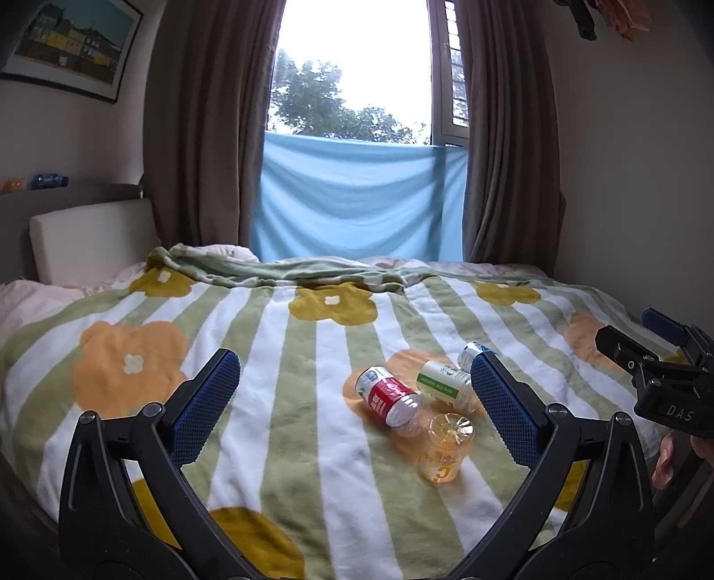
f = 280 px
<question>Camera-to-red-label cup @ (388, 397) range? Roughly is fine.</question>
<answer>Approximately 37 cm</answer>
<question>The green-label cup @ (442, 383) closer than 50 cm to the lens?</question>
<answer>Yes</answer>
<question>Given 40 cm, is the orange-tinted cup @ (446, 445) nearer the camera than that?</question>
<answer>Yes</answer>
